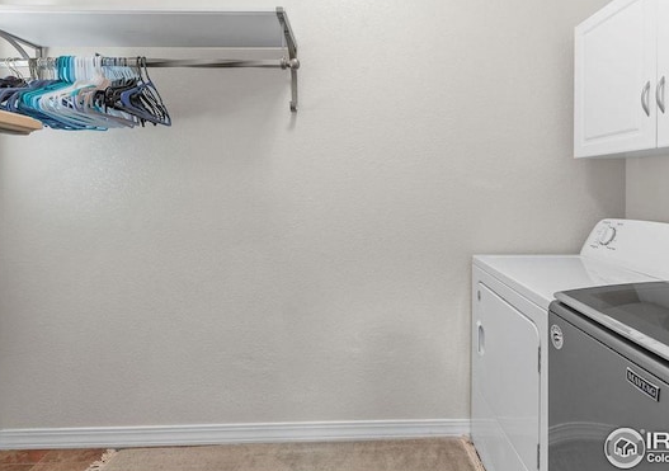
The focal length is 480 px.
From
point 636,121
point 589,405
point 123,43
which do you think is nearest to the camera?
point 589,405

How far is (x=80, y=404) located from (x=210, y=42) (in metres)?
1.73

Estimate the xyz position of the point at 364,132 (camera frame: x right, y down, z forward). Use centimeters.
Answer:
(14, -48, 218)

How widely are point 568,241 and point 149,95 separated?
194cm

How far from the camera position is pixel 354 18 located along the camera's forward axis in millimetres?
2150

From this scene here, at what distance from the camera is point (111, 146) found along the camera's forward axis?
7.14 feet

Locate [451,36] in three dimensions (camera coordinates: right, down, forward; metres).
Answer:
(0.54, -0.92, 2.16)

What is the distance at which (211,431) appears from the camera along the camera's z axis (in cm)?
226

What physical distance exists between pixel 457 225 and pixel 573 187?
0.58 meters

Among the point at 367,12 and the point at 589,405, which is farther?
the point at 367,12

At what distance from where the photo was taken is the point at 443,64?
7.10 ft

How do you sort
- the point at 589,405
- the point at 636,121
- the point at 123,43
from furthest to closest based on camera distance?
1. the point at 123,43
2. the point at 636,121
3. the point at 589,405

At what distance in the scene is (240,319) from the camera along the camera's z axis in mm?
2246

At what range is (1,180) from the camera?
220 cm

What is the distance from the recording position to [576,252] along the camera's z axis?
7.35 ft

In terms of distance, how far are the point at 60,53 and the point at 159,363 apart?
147 centimetres

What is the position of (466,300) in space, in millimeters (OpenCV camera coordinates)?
(626, 305, 2242)

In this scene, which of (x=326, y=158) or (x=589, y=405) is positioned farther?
(x=326, y=158)

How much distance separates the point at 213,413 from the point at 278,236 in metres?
0.87

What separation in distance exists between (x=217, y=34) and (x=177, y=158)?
1.90ft

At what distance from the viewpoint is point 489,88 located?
218 cm

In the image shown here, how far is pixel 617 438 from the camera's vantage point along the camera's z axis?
94cm
